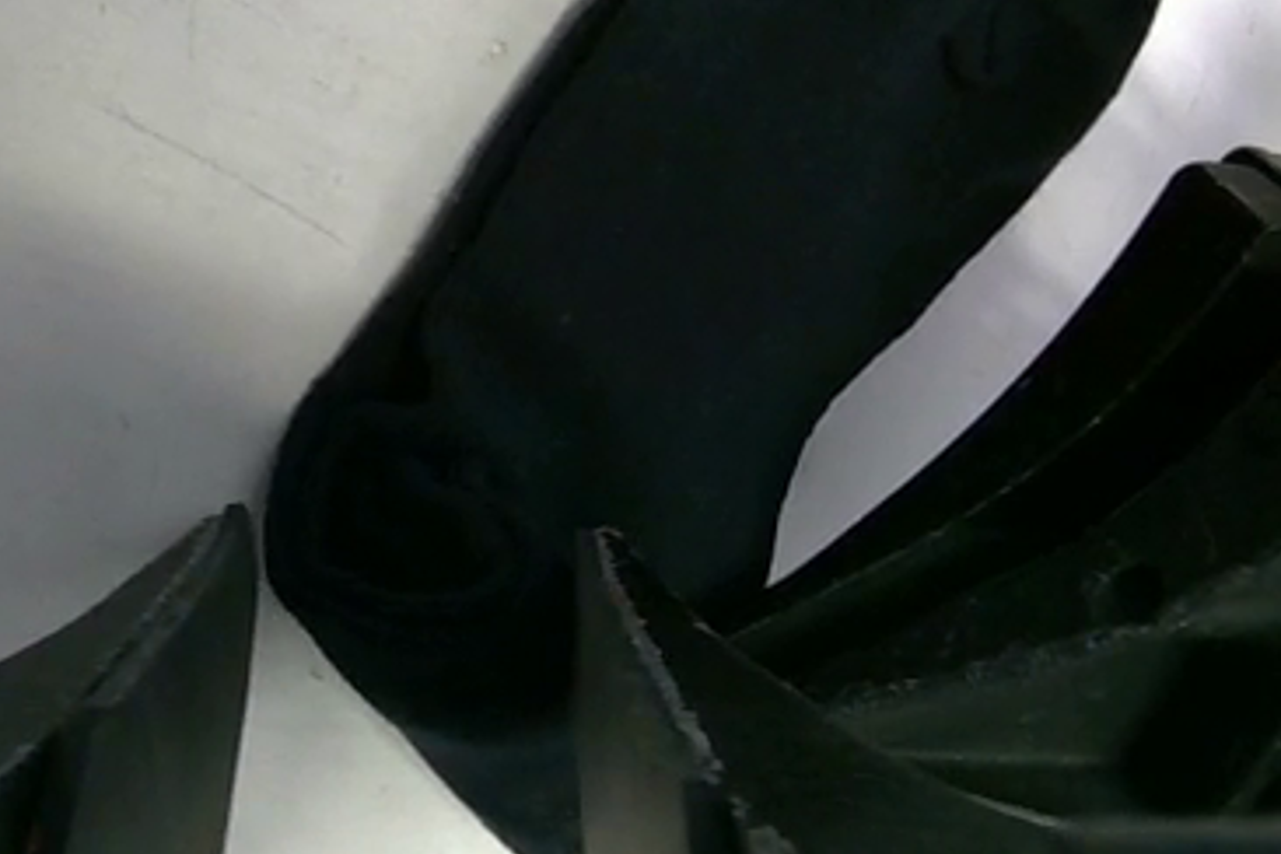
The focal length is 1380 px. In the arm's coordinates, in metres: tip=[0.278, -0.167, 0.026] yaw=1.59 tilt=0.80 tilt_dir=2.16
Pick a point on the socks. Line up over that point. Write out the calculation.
Socks: pixel (750, 211)
Where the gripper would land: (332, 498)
Gap right in the image ≈ 0.065 m
Gap up in the image ≈ 0.022 m
Image right, in the arm's axes = (cos(yaw), sin(yaw)) = (cos(1.59), sin(1.59)) = (-0.019, 1.000)
Image up, in the arm's axes = (-sin(yaw), cos(yaw)) = (-1.000, -0.019)
Move = gap right × image right + gap up × image up = 0.065 × (-0.019, 1.000) + 0.022 × (-1.000, -0.019) = (-0.023, 0.065) m
Goal = tip + move = (0.278, -0.167) + (-0.023, 0.065) = (0.255, -0.102) m
Length of the move = √((-0.023)² + 0.065²) = 0.069 m
Lined up to begin with (within 0.02 m)? 0.069 ≥ 0.02, so no
